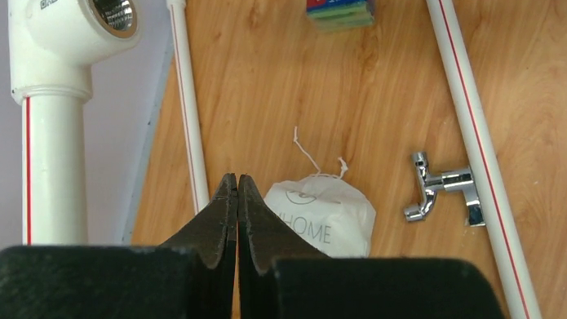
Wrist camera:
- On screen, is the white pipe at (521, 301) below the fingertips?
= yes
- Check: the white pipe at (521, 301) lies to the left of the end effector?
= no
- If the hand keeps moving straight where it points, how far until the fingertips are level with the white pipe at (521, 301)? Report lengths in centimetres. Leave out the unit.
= 1.7
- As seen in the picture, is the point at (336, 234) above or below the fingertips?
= below
